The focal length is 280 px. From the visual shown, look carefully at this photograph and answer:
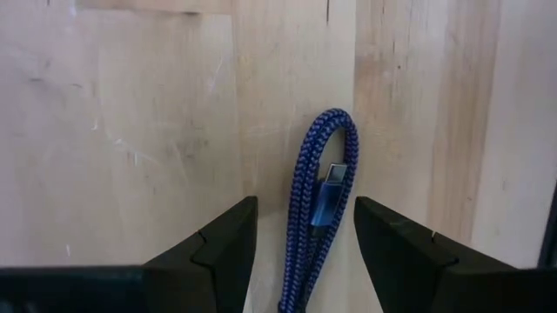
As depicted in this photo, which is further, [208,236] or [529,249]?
[529,249]

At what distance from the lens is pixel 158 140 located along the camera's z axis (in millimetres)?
86

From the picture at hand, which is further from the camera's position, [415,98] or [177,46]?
[415,98]

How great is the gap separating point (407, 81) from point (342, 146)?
0.037 meters

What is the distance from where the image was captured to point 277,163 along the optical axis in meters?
0.101

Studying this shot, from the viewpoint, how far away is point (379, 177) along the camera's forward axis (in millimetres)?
118

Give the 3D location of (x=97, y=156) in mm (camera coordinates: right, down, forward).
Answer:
(-53, -1, 81)

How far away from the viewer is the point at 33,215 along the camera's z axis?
8.0 cm

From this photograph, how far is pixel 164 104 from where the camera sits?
0.275 ft

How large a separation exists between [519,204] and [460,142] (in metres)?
0.067

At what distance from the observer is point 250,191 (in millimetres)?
100

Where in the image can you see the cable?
(324,209)

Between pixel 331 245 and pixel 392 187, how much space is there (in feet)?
0.123

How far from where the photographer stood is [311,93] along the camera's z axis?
9.9cm

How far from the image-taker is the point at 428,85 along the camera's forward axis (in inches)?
4.52

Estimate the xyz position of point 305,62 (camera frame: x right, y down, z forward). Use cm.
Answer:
(0.8, -3.3, 9.5)

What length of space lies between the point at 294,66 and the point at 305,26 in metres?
0.013

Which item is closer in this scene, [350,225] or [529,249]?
[350,225]
